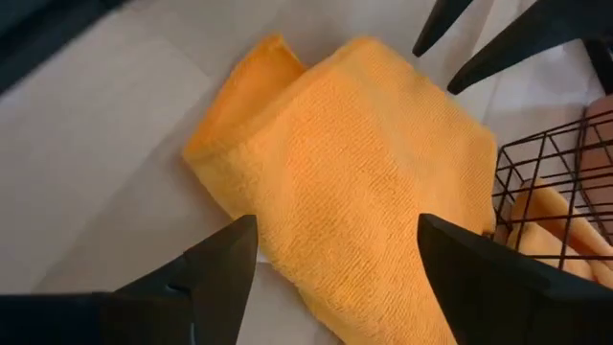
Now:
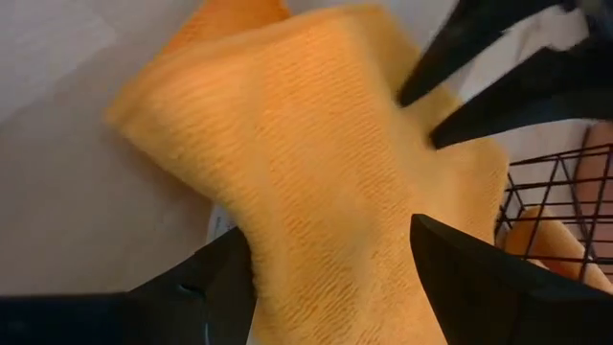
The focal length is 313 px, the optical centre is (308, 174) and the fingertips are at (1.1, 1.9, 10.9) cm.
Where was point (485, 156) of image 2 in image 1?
[475, 144]
